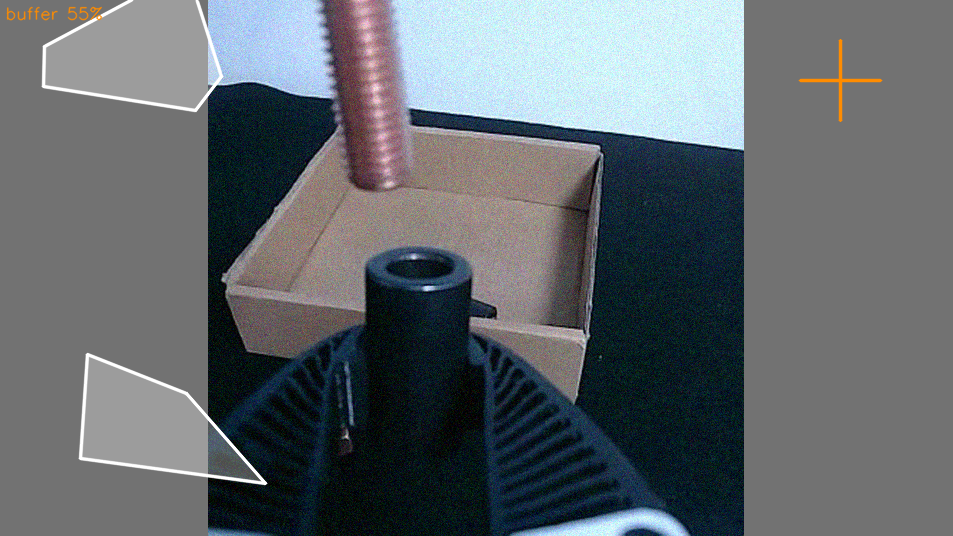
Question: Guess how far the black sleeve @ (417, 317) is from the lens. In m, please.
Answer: 0.109 m

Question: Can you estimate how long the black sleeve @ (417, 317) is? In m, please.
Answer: 0.039 m

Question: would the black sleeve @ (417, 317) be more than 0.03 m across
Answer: No

